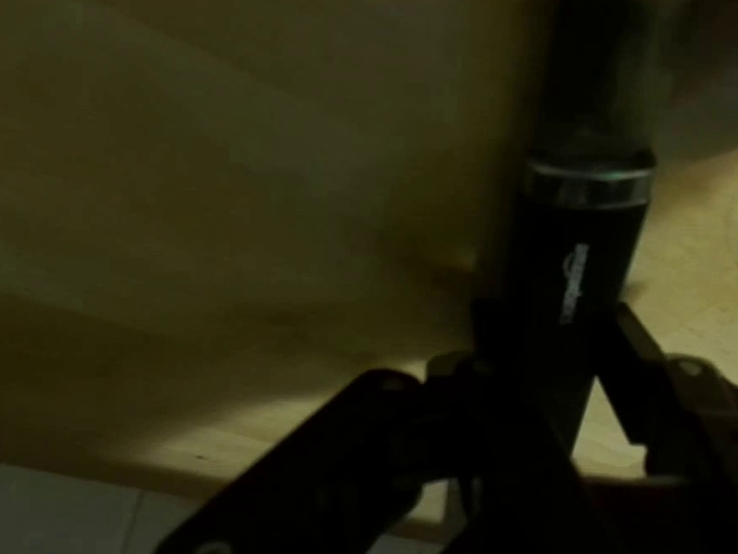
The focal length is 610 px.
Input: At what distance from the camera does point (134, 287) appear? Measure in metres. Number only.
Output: 0.168
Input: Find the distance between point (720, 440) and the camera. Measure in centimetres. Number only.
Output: 9.0
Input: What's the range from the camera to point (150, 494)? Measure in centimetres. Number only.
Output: 27.6
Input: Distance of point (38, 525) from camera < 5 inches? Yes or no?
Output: No
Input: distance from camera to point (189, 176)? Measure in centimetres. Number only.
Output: 13.8
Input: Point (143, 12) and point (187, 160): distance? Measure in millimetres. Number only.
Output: 32
